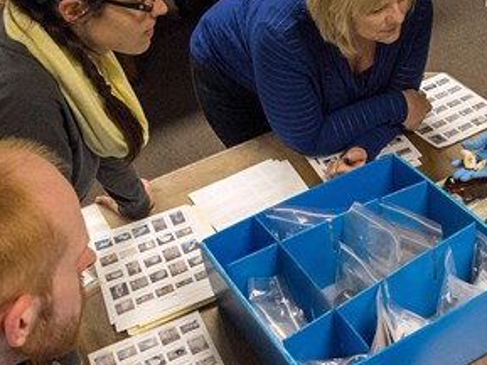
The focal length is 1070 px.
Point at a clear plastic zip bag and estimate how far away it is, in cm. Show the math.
Pixel: (275, 305)
Edge pixels: (255, 278), (294, 332)
Apparent span = √((294 − 255)² + (332 − 278)²) = 67 px
True span ≈ 10.3 cm
Depth = focal length × true span / apparent span = 1070 × 10.3 / 67 = 164.5 cm
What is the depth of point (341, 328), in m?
1.564
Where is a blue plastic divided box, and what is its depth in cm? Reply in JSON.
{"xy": [361, 308], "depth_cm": 158.4}
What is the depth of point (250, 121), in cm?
240.6
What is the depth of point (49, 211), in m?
1.411
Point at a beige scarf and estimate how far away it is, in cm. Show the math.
Pixel: (80, 84)
Edge pixels: (5, 4), (145, 142)
Apparent span = √((145 − 5)² + (142 − 4)²) = 197 px
True span ≈ 34.3 cm
Depth = focal length × true span / apparent span = 1070 × 34.3 / 197 = 186.3 cm
